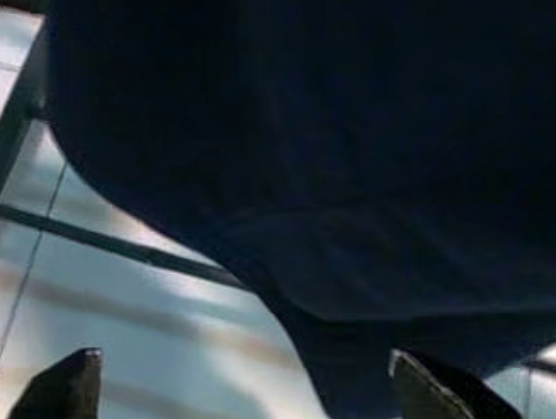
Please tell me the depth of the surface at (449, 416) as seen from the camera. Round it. Looks like 0.09m.
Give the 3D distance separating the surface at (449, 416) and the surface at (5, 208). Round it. About 0.62m, straight-line.
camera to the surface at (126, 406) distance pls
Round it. Depth: 0.67m.
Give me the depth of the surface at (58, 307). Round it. Looks like 0.71m.
